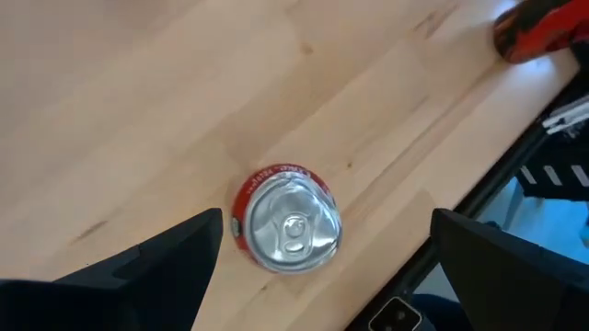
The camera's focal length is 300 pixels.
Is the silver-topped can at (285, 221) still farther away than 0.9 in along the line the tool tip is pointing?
Yes
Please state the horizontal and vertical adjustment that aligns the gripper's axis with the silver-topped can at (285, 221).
Shift 0.6 in left and 1.0 in down.
